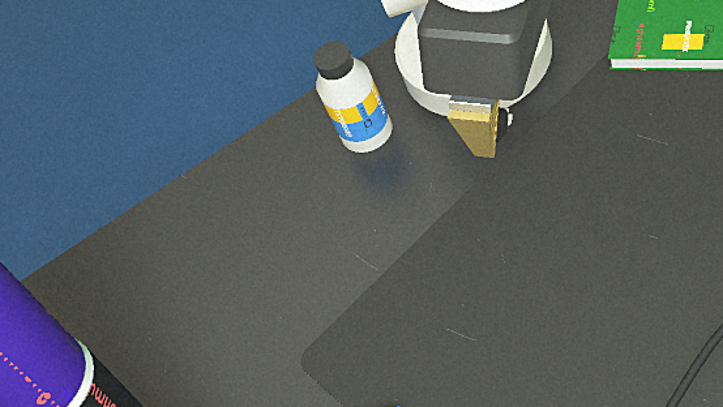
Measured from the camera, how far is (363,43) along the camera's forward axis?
97.82 inches

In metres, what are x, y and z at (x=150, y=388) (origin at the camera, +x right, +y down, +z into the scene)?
(-0.166, 0.146, 1.020)

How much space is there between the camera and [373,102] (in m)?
1.06

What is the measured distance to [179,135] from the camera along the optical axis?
97.95 inches

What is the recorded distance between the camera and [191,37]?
8.651ft

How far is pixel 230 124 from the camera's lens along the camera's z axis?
2465 mm

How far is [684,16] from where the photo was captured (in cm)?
105.5

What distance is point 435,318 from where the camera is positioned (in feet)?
3.20

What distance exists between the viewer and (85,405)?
24.90 inches

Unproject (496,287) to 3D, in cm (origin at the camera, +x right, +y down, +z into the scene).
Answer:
(10.3, 6.4, 97.6)

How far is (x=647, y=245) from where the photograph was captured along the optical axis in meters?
0.96
